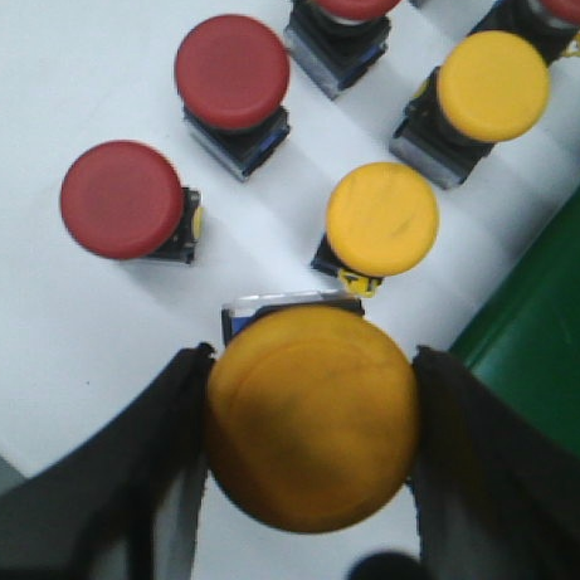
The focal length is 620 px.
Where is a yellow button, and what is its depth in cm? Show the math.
Pixel: (312, 428)
Edge pixels: (312, 306), (312, 531)
Apparent size = 531 - 306 = 225 px
Physical size ≈ 3.7 cm
Distance from the camera = focal length * physical size / apparent size = 620 * 3.7 / 225 = 10.2 cm
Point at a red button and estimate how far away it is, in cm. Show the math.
Pixel: (122, 195)
Edge pixels: (61, 200), (183, 200)
Apparent size = 183 - 61 = 122 px
Physical size ≈ 3.8 cm
Distance from the camera = focal length * physical size / apparent size = 620 * 3.8 / 122 = 19.3 cm
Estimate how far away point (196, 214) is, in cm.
24.0
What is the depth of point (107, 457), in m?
0.076
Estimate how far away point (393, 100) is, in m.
0.289
